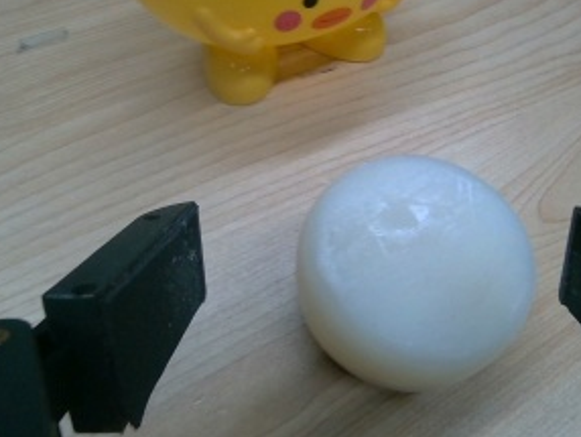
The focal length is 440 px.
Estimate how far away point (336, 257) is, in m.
0.111
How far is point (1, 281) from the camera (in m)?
0.139
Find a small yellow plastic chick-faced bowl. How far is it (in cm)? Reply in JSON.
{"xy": [250, 5], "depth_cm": 14.6}
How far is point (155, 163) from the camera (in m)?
0.168
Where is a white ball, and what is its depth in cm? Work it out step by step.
Location: (419, 277)
Opposite edges: (299, 274), (533, 274)
Span in the image = 533 - 299 = 234 px
Physical span: about 6.2 cm
Depth = focal length * physical span / span in the image = 440 * 6.2 / 234 = 11.7 cm
